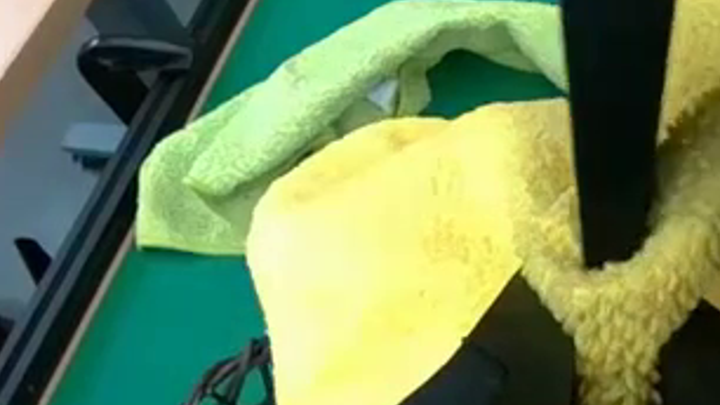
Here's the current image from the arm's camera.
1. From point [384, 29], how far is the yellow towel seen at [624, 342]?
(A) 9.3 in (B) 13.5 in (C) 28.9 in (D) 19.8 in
B
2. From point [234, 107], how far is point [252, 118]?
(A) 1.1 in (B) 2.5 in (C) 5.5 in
A
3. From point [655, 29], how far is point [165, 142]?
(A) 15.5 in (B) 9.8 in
A
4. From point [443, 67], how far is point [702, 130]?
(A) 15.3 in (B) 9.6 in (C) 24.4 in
A
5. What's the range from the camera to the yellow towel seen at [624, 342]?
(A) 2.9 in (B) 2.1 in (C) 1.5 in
A
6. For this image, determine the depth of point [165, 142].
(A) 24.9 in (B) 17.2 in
B
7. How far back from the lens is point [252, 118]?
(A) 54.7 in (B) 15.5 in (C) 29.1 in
B
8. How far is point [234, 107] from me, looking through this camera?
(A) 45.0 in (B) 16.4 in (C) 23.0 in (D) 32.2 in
B
